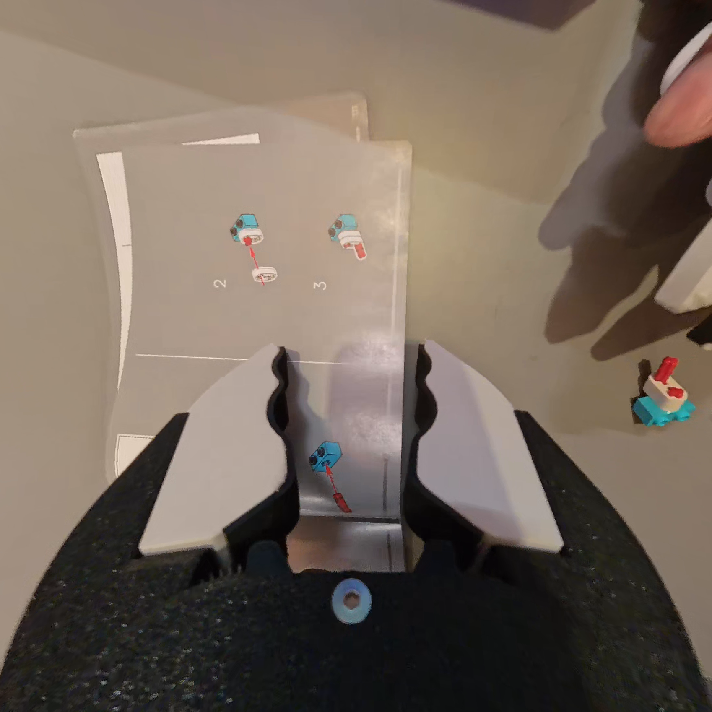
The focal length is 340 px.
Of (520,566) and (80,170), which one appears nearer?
(520,566)

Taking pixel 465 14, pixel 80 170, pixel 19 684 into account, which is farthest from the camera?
pixel 80 170

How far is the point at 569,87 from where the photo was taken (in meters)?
0.14

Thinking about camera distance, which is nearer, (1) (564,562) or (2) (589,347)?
(1) (564,562)

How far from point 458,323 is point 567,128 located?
8.5 cm

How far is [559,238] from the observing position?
0.473ft

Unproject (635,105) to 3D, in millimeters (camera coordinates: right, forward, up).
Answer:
(107, 135, 96)

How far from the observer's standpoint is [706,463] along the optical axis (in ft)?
0.50

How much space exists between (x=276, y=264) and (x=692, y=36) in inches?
6.95

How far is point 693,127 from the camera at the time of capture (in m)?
0.08

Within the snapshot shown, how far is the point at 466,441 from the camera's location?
0.268 ft

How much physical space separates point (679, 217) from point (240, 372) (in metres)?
0.18

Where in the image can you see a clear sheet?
(403, 229)

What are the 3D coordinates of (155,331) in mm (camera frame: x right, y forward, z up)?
(-88, 148, 10)

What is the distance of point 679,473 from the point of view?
0.504 feet

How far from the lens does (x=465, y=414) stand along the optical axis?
3.56 inches

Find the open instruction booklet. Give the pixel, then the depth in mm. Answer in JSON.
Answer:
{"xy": [257, 229], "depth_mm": 148}

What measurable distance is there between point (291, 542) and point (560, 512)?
127mm

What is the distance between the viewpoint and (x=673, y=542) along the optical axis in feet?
0.52
